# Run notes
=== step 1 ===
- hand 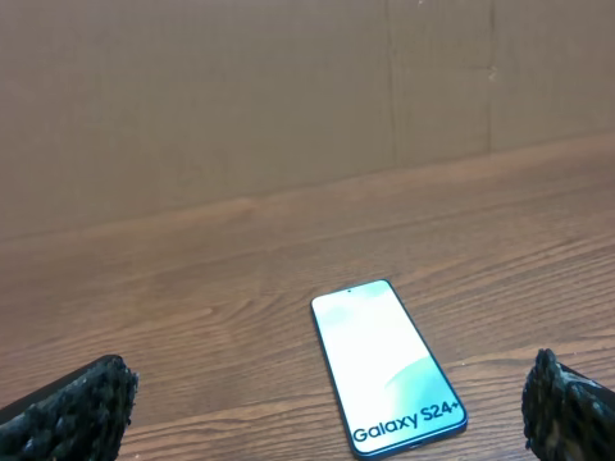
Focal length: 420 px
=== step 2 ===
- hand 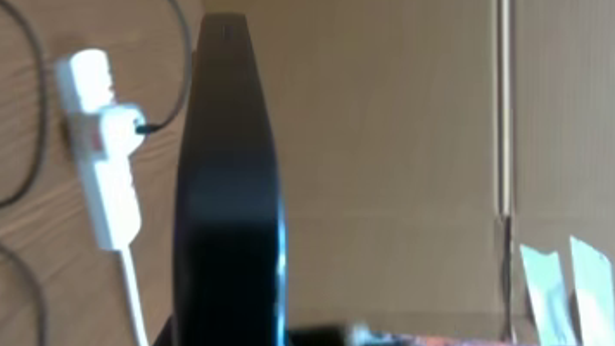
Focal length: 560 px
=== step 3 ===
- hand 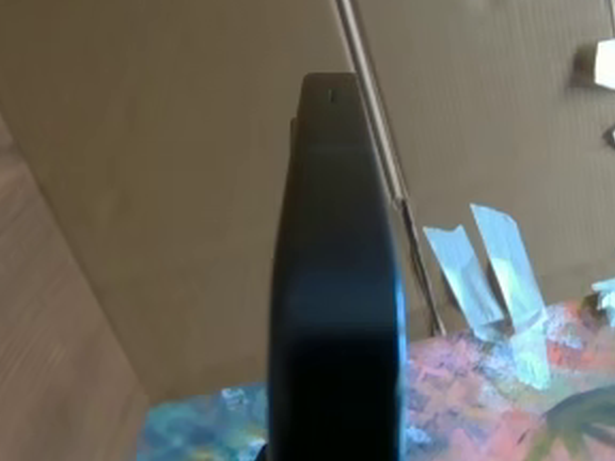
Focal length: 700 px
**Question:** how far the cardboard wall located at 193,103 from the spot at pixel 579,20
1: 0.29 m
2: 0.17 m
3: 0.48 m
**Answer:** 3

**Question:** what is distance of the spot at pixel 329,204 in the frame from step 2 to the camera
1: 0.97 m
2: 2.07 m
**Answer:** 1

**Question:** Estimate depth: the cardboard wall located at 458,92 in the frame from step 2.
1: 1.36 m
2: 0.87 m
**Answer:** 2

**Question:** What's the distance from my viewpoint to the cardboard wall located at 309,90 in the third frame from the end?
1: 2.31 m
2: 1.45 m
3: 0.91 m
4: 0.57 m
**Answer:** 4

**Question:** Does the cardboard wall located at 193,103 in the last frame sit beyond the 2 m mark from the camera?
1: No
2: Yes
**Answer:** 1

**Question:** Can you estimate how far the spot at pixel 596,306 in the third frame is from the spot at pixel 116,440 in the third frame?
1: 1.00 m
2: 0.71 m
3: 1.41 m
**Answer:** 2

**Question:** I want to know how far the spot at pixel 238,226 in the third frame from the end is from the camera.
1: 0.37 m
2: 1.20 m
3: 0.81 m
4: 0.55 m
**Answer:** 4

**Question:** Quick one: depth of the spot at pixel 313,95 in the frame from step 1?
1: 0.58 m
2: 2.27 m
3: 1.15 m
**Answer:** 1

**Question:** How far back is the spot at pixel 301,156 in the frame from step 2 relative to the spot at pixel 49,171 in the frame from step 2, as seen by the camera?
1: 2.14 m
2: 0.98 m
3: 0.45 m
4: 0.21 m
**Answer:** 3

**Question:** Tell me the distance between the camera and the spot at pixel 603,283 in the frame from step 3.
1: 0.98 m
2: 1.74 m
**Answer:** 1

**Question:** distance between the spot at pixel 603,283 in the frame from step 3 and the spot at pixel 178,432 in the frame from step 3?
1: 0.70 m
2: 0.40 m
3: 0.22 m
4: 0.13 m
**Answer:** 1

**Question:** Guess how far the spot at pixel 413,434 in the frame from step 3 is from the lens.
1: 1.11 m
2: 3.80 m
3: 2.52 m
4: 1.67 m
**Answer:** 1

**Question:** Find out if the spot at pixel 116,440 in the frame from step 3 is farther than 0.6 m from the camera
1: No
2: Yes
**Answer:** 2

